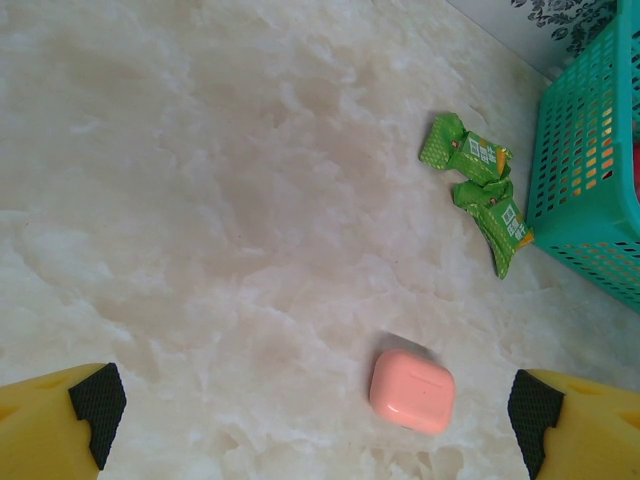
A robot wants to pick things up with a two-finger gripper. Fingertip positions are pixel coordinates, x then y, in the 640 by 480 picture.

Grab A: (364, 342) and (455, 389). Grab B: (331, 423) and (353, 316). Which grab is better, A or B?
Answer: A

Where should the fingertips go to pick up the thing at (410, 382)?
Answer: [[395, 444], [415, 342]]

